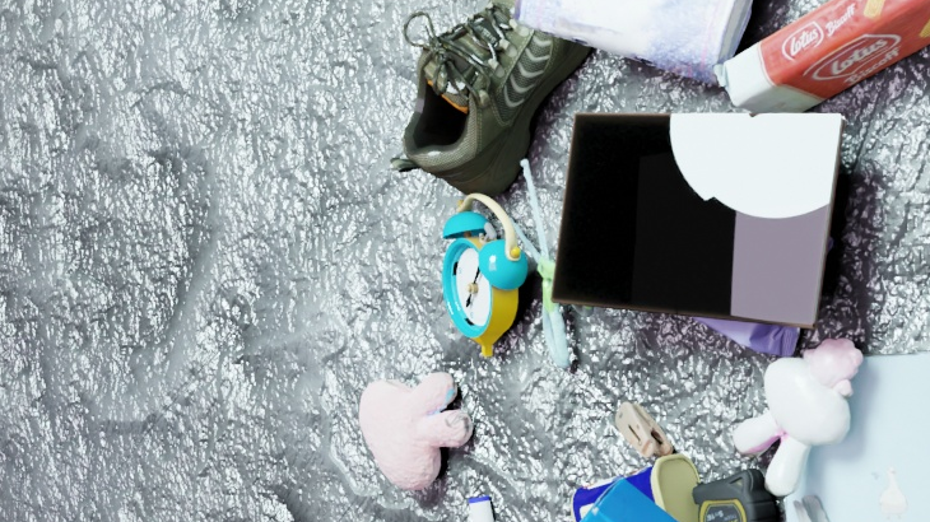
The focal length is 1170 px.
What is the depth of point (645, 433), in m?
0.916
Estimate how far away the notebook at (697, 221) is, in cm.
82.0
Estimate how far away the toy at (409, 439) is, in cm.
105.5
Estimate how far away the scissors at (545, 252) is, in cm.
94.1
